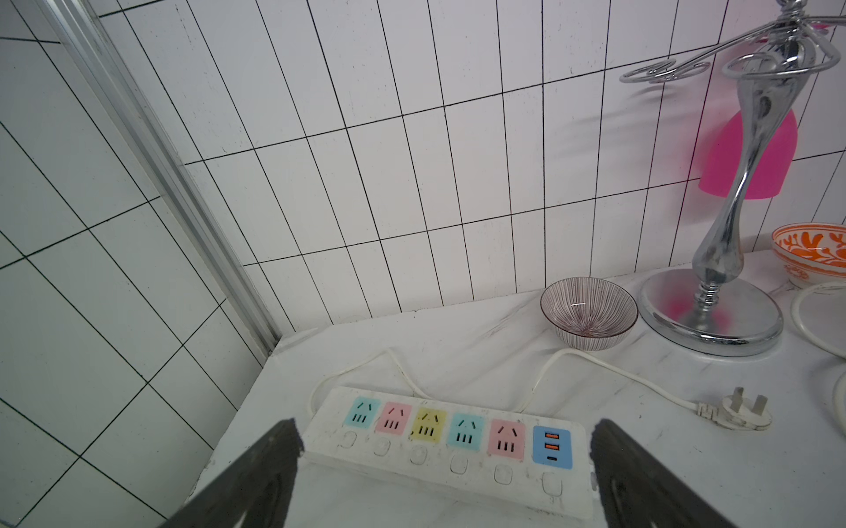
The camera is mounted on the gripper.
If only the left half of the picture were kept, would the plug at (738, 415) be cropped out?
Answer: yes
With pixel x growing to the right, is the plug's x-coordinate smaller or larger than the gripper's in the camera image?
Answer: larger
For the part of the chrome rack stand at (703, 309) to be deleted by the crop, which half of the frame should be trimmed off, right or left?
Answer: right
